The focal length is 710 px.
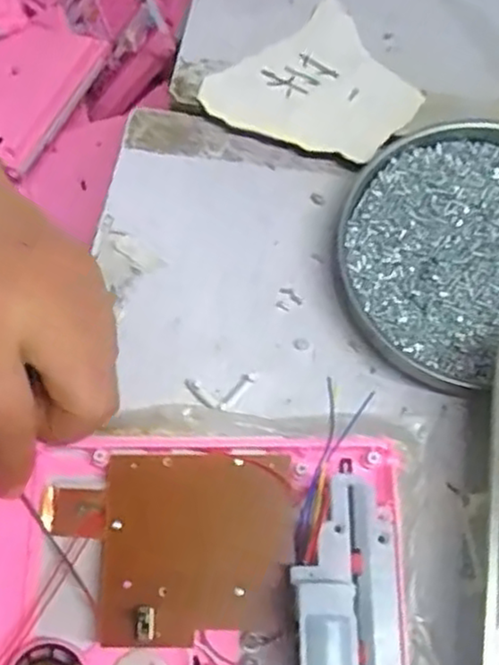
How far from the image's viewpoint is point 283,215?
0.37m

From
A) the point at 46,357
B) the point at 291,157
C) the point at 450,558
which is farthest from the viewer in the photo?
the point at 291,157

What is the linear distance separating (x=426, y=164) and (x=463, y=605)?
0.21 meters

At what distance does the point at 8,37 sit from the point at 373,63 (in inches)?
18.98

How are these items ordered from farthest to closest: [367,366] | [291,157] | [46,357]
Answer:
[291,157], [367,366], [46,357]

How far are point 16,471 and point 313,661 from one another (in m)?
0.13

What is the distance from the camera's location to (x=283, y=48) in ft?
1.32

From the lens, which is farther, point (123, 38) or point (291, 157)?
point (123, 38)

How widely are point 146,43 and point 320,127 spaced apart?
434 mm

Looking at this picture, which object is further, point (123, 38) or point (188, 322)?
point (123, 38)

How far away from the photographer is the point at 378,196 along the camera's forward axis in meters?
0.36

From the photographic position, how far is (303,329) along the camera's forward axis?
0.35 metres

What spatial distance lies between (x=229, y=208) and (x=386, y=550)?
0.20 metres

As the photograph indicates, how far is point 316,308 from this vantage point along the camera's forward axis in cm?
35.3

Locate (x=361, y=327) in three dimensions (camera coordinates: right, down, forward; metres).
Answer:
(0.053, -0.001, 0.343)

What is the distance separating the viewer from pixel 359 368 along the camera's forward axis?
1.117ft

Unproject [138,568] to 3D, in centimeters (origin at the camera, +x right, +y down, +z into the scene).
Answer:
(-4.3, 9.0, 26.2)

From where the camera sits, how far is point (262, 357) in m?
0.34

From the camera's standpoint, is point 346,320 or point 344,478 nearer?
point 344,478

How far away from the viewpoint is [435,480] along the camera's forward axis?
1.036 feet

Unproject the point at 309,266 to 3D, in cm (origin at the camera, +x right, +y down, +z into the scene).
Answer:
(3.0, -3.1, 35.8)

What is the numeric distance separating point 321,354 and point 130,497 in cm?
12.0

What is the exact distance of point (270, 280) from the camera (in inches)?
14.06
